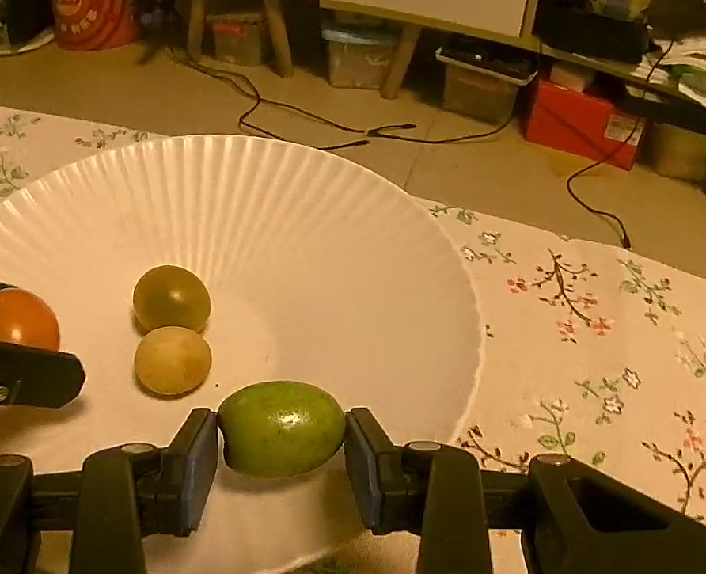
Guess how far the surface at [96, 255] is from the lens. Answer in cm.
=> 19.3
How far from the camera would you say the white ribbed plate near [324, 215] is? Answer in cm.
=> 20.6
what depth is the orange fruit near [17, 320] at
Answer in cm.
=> 13.6
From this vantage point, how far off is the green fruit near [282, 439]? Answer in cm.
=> 11.7
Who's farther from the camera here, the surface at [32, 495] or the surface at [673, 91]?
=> surface at [673, 91]
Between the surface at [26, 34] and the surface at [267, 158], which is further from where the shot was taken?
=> surface at [26, 34]
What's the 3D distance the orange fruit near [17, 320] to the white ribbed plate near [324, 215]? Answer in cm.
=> 11.0
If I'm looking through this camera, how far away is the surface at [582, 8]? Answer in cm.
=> 71.5
